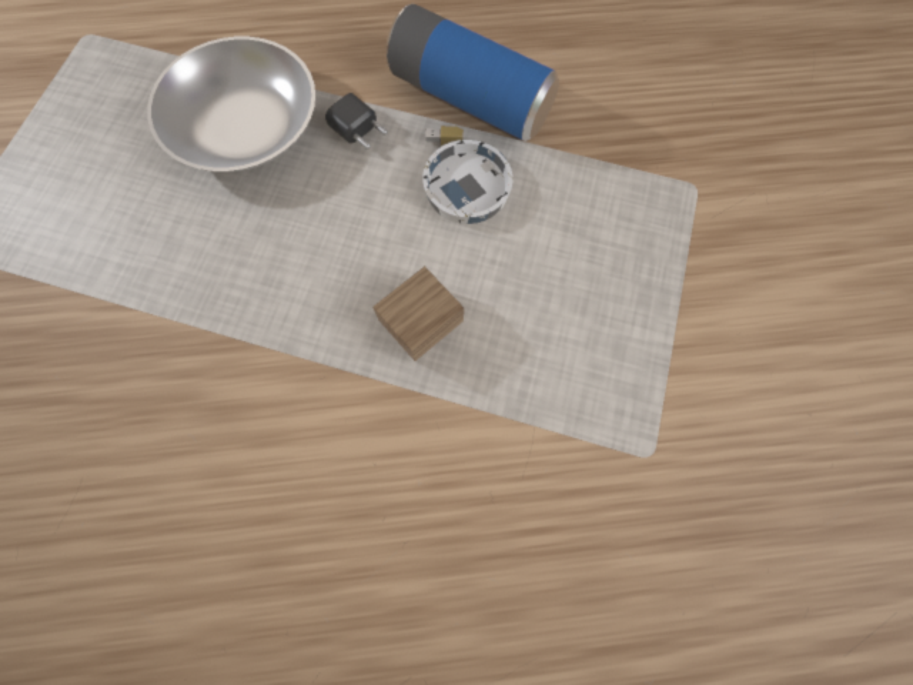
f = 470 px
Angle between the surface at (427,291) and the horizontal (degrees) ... 0
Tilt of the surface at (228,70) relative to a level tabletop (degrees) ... 38
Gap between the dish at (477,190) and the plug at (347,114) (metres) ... 0.04
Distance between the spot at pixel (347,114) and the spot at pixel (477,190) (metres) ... 0.12
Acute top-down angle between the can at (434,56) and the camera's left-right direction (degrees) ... 31
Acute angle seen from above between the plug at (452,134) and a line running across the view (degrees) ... 1
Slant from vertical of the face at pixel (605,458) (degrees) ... 90
